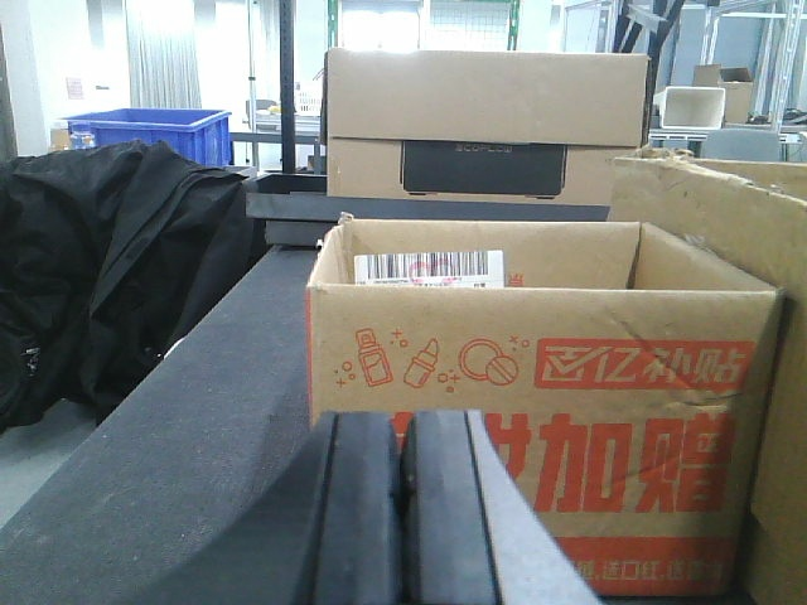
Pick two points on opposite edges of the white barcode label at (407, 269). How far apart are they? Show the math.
Real size ≈ 9.5 cm
Opposite edges: (354, 269), (503, 269)
Size in the image = 503 - 354 = 149 px
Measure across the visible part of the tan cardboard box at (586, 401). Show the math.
Real size ≈ 19.9 cm
Opposite edges: (310, 354), (757, 431)
Size in the image = √((757 - 310)² + (431 - 354)²) = 454 px
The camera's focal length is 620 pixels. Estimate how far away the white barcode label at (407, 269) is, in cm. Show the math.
Depth = focal length × real size / size in the image = 620 × 9.5 / 149 = 39.5 cm
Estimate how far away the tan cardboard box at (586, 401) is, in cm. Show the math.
Depth = focal length × real size / size in the image = 620 × 19.9 / 454 = 27.2 cm
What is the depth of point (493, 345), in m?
0.27
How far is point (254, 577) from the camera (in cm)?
6.3
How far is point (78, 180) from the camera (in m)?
1.12
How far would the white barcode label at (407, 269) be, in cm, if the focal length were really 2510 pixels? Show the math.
Depth = focal length × real size / size in the image = 2510 × 9.5 / 149 = 160.0 cm
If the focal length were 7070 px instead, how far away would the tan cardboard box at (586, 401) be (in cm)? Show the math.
Depth = focal length × real size / size in the image = 7070 × 19.9 / 454 = 309.9 cm
